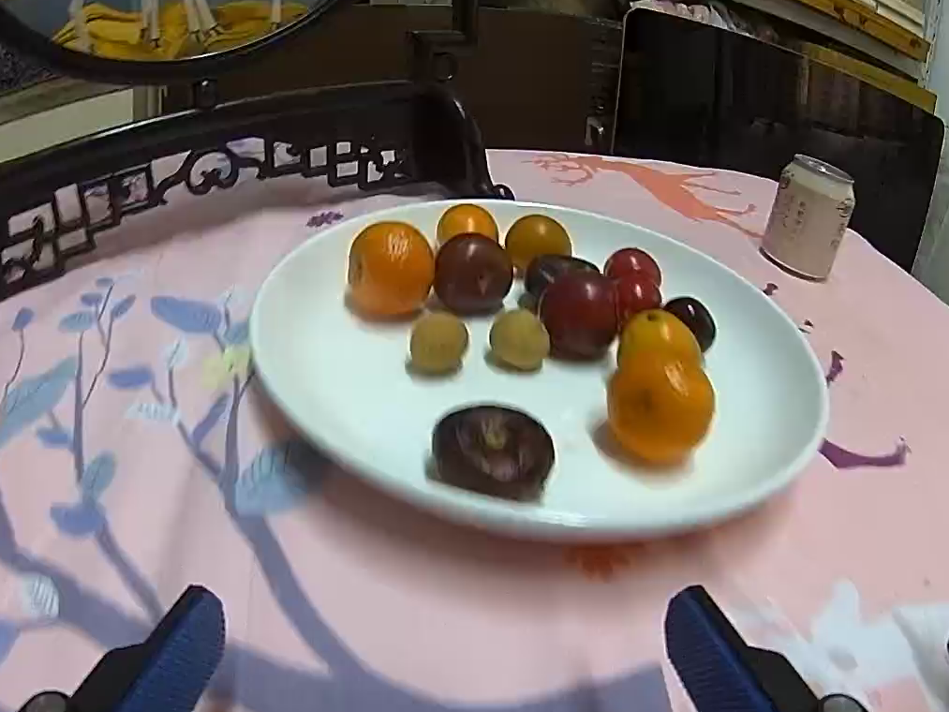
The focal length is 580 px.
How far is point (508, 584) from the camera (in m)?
0.177
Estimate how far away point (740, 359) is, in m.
0.263
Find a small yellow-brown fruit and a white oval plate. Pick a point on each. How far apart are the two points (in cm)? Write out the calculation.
Small yellow-brown fruit: at (439, 339), depth ≈ 23.4 cm
White oval plate: at (335, 373), depth ≈ 23.8 cm
Gap in the image plane ≈ 4.6 cm
Depth gap = 23.8 − 23.4 = 0.4 cm
Straight-line distance = √(gap in the image plane² + depth gap²) = √(4.6² + 0.4²) = 4.6 cm
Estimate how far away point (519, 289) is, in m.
0.304
